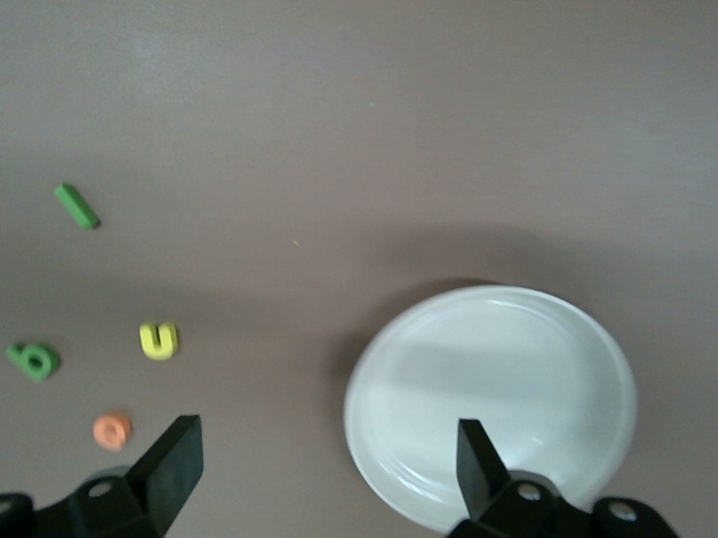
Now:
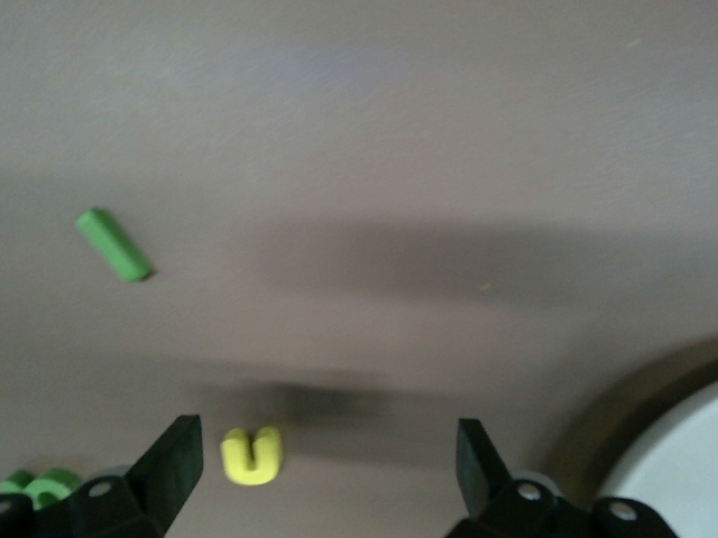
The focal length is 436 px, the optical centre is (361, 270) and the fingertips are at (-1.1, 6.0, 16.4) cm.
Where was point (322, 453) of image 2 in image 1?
[202, 342]
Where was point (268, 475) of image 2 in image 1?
[168, 355]
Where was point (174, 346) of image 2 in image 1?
[112, 269]
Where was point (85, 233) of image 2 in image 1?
[59, 198]
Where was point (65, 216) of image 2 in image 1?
[47, 187]
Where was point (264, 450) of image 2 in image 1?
[165, 336]
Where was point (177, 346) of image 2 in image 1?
[114, 269]
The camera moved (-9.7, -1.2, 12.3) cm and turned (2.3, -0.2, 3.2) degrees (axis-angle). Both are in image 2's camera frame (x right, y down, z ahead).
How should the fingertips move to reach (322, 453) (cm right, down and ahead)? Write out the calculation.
In image 1: (202, 342)
Lens distortion: small
With the camera's turn undone = (202, 342) rotated by (-2.3, 0.2, -3.2) degrees = (207, 369)
Disparity in x = 207 - 322 = -115 px
Pixels from centre = 207 - 361 = -154 px
Depth = (focal length × move right - pixels from centre × move ahead) / disparity = (436 × (-9.7) - (-154) × 12.3) / (-115) = (-4229.2 - (-1894.2)) / (-115) = -2335 / (-115) = 20.3 cm
Right of the camera = (x - centre x) × depth / focal length = (322 - 361) × 20.3 / 436 = -1.8 cm
Down from the camera = (y - centre y) × depth / focal length = (453 - 270) × 20.3 / 436 = 8.5 cm
From the fingertips = (right, down, depth) - fingertips = (-1.8, 8.5, 20.3) - (-1.1, 6.0, 16.4) = (-0.7, 2.5, 3.9) cm
Would closing now pinch that exact spot? no
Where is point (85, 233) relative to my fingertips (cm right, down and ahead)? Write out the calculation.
In image 1: (59, 198)
Lens distortion: small, but the point shifts too little to triangulate reliably
Depth ≈ 17.0 cm
Right of the camera = (x - centre x) × depth / focal length = (85 - 361) × 17.0 / 436 = -10.8 cm
Down from the camera = (y - centre y) × depth / focal length = (233 - 270) × 17.0 / 436 = -1.4 cm
From the fingertips = (right, down, depth) - fingertips = (-10.8, -1.4, 17.0) - (-1.1, 6.0, 16.4) = (-9.7, -7.4, 0.6) cm
Would closing now pinch that exact spot? no
